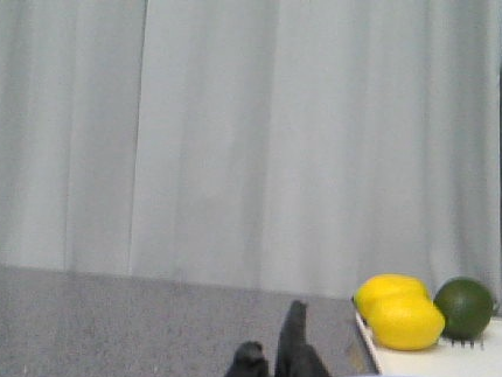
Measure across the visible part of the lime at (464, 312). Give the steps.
Real size ≈ 7.2 cm
Edge pixels: (464, 277), (464, 339)
Size in pixels = 339 - 277 = 62 px
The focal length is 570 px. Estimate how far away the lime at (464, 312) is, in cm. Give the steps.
Depth = focal length · real size / size in pixels = 570 · 7.2 / 62 = 66.2 cm
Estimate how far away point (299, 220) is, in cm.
79.5
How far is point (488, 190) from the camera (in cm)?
76.8
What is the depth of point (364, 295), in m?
0.67
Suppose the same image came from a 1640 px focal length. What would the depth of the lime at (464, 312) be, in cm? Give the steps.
Depth = focal length · real size / size in pixels = 1640 · 7.2 / 62 = 190.5 cm
